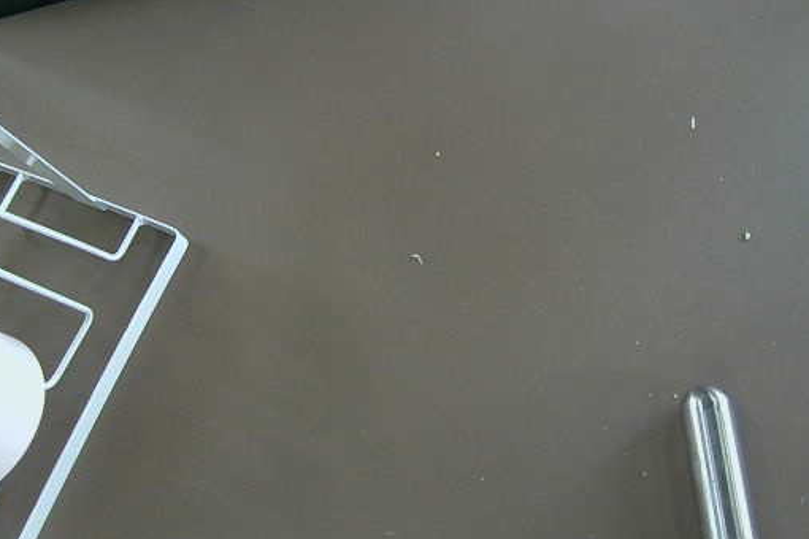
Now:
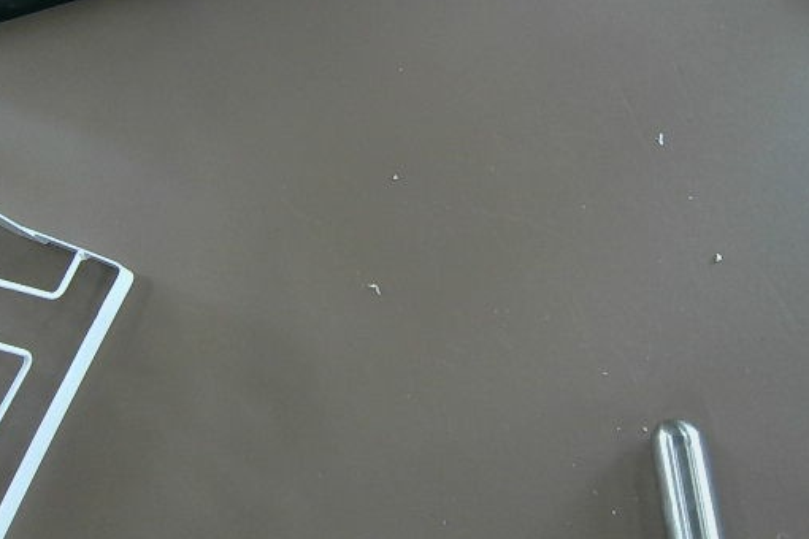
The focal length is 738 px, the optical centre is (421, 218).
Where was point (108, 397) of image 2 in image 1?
[164, 354]
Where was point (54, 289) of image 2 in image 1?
[115, 251]
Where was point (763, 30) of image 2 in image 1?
[792, 22]
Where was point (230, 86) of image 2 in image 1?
[281, 65]
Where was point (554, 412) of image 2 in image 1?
[588, 378]
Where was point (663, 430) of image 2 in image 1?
[693, 395]
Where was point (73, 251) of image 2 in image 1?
[132, 216]
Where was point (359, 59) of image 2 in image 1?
[403, 42]
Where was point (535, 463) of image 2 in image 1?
[569, 425]
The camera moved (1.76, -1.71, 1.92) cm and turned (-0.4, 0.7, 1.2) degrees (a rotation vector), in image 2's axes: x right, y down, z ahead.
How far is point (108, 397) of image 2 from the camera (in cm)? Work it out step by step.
In image 1: (164, 354)
Lens distortion: small
Corrected for the turn = (164, 354) rotated by (0.4, -0.7, -1.2) degrees = (157, 355)
Parallax in x = 157 − 108 = 49 px
Pixels from centre = 157 − 421 = -264 px
Depth = (focal length × move right − pixels from centre × move ahead) ÷ parallax = (738 × 1.76 − (-264) × 1.92) ÷ 49 = (1298.88 − (-506.88)) ÷ 49 = 1805.76 ÷ 49 = 36.9 cm
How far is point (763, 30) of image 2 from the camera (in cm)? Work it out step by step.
In image 1: (792, 22)
Lens distortion: small
Corrected for the turn = (792, 22) rotated by (0.4, -0.7, -1.2) degrees = (777, 10)
Parallax in y = 10 − 30 = -20 px
Pixels from centre = 10 − 218 = -208 px
Depth = (focal length × move down − pixels from centre × move ahead) ÷ parallax = (738 × (-1.71) − (-208) × 1.92) ÷ (-20) = (-1261.98 − (-399.36)) ÷ (-20) = -862.62 ÷ (-20) = 43.1 cm
